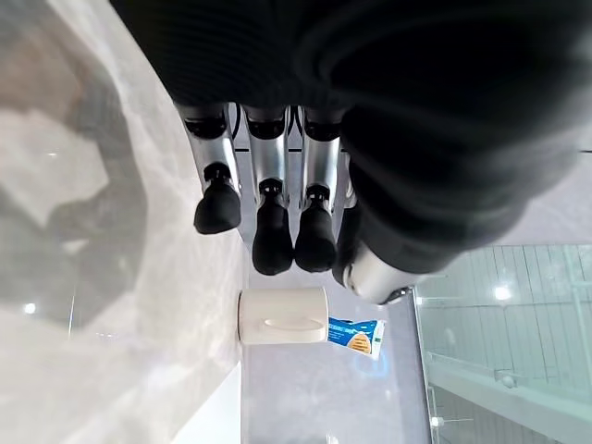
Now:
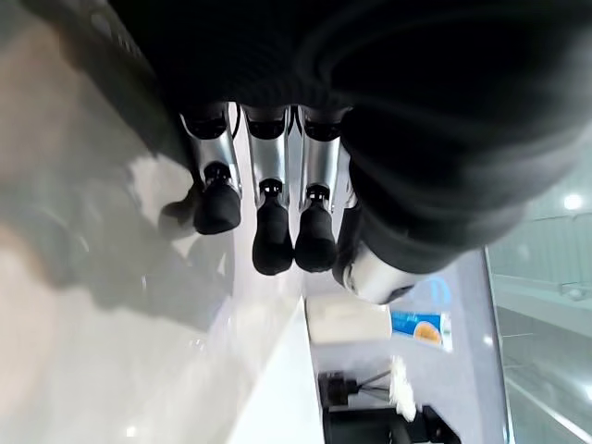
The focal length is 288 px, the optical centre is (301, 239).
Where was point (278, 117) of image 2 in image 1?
on the gripper
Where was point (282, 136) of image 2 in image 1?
on the gripper
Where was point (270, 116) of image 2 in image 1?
on the gripper
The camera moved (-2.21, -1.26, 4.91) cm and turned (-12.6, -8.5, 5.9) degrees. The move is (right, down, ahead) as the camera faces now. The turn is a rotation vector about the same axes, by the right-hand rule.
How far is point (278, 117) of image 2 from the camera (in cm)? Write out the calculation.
In image 1: it moves with the camera, so can't triangulate
Depth ≈ 11.7 cm
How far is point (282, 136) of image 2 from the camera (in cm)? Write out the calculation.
In image 1: it moves with the camera, so can't triangulate
Depth ≈ 12.9 cm
